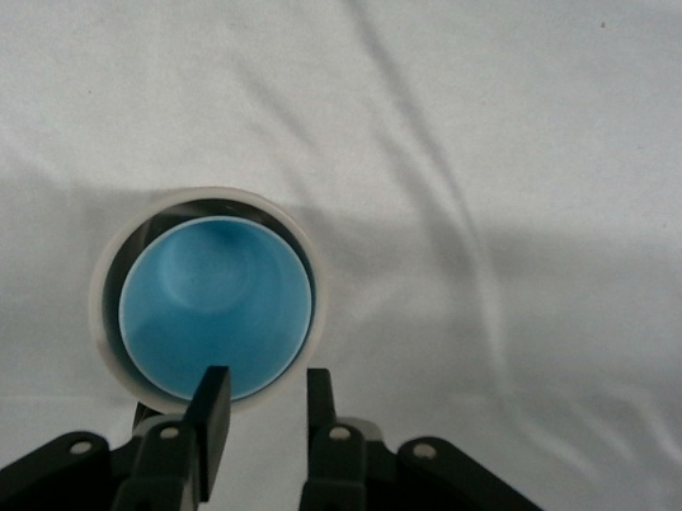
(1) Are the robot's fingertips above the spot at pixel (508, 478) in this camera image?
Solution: Yes.
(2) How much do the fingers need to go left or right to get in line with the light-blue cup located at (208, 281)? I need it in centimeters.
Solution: Left: 3.9 centimeters.
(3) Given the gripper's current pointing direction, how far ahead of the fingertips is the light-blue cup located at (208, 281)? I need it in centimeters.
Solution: 11.0 centimeters.
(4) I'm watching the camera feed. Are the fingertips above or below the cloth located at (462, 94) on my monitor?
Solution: Below.
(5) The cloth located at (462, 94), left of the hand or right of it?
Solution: Right.
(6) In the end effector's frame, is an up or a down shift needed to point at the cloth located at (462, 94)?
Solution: Up.
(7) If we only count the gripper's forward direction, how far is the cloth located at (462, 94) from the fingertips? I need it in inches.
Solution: 5.9 inches.
